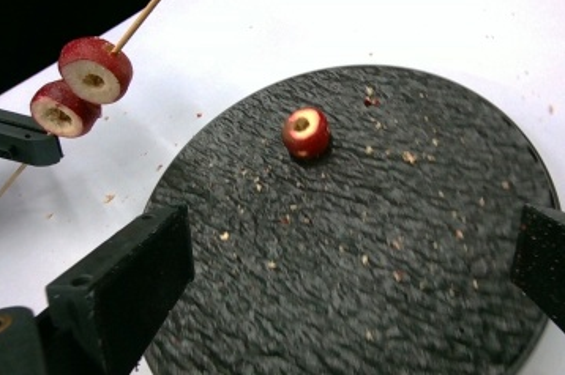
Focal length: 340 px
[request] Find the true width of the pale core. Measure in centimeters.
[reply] Somewhere near 2.7 cm.
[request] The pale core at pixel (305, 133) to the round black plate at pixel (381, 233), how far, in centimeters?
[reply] I get 7.1 cm.
